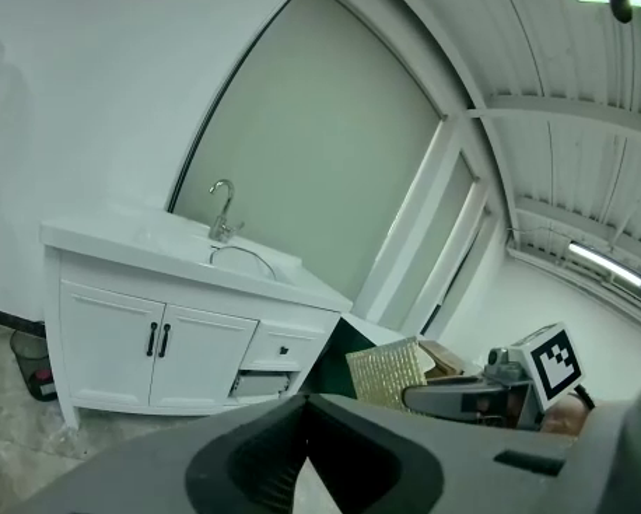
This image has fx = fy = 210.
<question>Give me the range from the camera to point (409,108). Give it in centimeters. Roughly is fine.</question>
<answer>159 centimeters.</answer>
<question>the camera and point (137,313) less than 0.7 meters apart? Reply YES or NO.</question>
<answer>YES.</answer>
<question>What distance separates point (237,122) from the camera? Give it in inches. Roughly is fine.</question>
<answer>39 inches.</answer>
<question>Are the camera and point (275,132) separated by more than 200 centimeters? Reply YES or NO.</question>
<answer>NO.</answer>
